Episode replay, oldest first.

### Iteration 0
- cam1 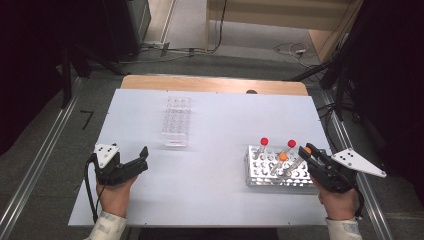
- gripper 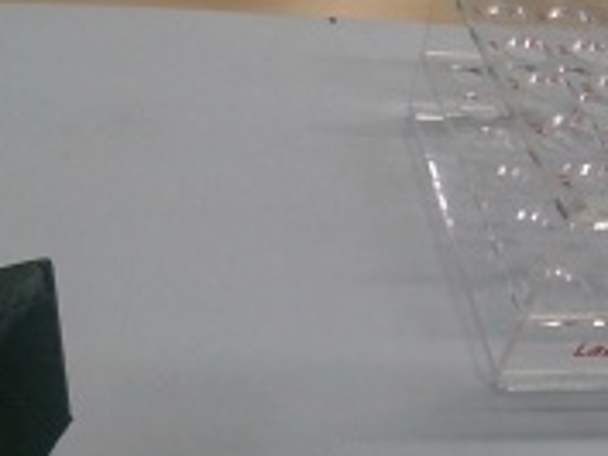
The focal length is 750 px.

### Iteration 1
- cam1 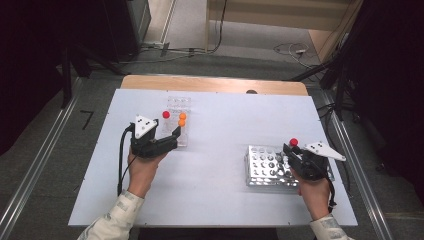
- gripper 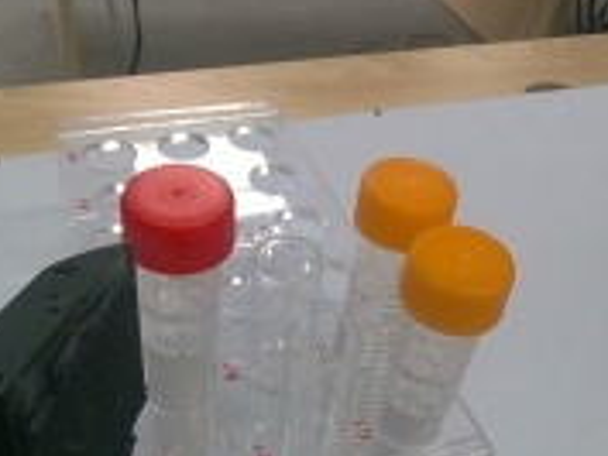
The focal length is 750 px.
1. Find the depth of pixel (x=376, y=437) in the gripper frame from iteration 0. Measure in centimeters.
21.2 cm
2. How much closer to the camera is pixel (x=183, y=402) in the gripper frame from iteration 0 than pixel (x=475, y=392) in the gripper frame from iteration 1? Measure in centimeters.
5.6 cm
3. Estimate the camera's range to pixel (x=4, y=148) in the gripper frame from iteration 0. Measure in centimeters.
29.8 cm
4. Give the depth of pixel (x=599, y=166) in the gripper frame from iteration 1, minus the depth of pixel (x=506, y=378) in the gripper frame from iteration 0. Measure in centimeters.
17.6 cm
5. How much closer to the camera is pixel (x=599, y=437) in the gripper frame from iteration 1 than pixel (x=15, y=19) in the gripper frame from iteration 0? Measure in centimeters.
11.9 cm
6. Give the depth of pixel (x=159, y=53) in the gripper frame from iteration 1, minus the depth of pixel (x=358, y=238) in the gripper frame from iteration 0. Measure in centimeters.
163.5 cm
